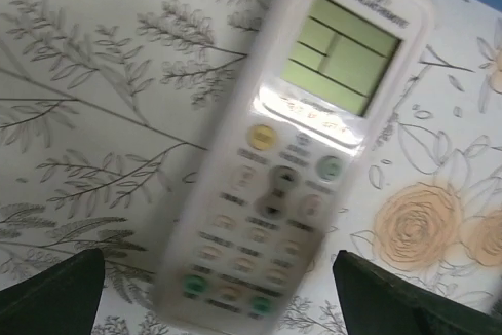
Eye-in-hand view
The white remote control at pixel <346, 28> sideways from the fingers: how far? Reply in plain English.
Answer:
To be in line with the white remote control at pixel <346, 28>, the fingertips should slide 3.9 cm right.
How far in the gripper's pointing direction does the white remote control at pixel <346, 28> lie beyond the fingertips? Reply in plain English.
Answer:
The along-axis distance from the fingertips to the white remote control at pixel <346, 28> works out to 3.9 cm.
